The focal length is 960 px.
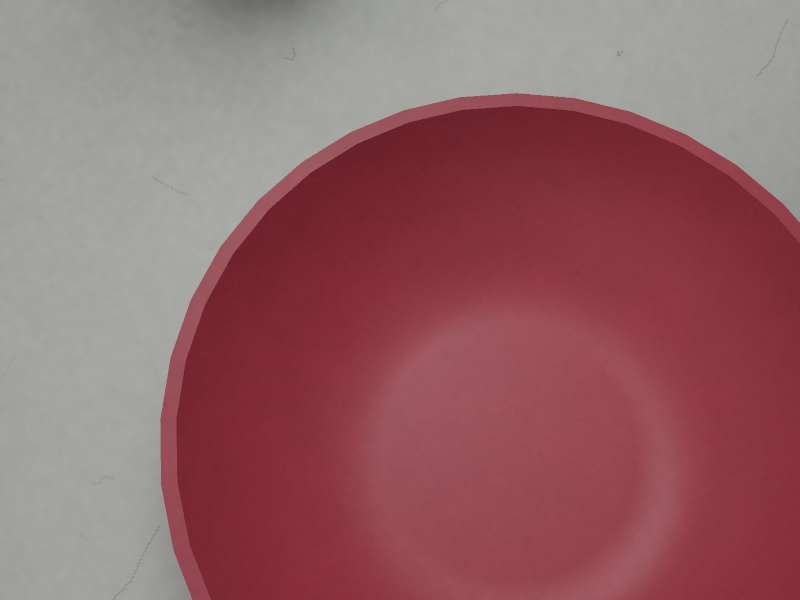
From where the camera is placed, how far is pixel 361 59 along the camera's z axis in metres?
0.25

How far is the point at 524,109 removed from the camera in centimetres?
20.2

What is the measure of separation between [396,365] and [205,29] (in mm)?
103

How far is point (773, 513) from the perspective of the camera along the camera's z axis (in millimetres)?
196

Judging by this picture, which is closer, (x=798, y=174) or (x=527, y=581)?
(x=527, y=581)

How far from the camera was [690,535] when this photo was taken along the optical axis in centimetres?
20.4

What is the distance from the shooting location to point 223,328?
193 millimetres

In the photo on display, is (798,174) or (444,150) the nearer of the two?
(444,150)

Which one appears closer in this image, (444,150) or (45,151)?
(444,150)

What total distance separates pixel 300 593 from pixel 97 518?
52mm

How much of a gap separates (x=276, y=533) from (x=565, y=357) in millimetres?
75

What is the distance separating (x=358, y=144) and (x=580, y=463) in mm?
85

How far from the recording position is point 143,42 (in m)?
0.25

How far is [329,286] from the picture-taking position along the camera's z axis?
0.695 feet

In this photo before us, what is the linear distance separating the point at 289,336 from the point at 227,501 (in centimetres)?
3.8

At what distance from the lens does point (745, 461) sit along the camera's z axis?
0.20 meters

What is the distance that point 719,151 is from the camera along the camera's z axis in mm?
240

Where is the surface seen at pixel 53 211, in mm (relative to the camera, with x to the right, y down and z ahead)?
(-84, -21, 232)

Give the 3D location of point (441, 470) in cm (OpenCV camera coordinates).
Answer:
(0.9, 3.7, 21.1)

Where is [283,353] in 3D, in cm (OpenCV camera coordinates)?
(-2.5, 1.1, 20.7)

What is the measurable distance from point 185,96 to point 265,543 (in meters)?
0.12
